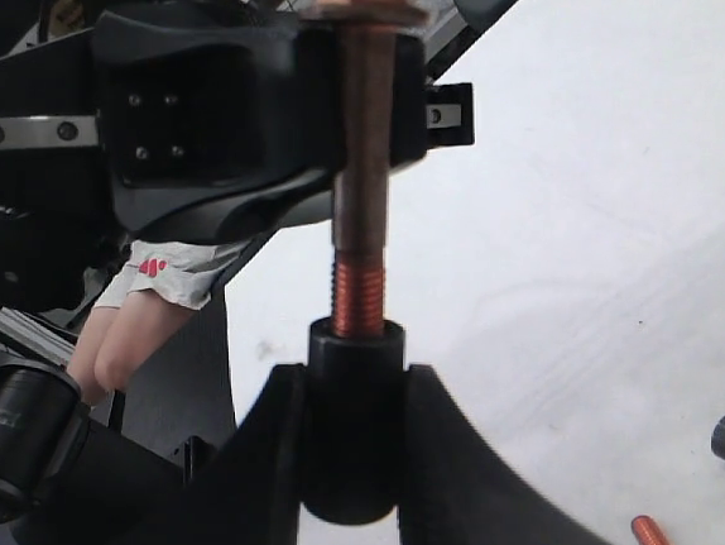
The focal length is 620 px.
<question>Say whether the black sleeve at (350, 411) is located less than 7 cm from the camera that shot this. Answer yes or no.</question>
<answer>No.</answer>
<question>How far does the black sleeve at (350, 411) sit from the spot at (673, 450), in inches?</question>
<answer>roughly 8.2 in</answer>
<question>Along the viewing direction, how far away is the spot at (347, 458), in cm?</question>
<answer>I'd say 11.1 cm.</answer>
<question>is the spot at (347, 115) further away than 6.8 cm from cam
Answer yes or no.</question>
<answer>Yes.</answer>
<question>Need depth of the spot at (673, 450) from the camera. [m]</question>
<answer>Looks like 0.263 m.</answer>
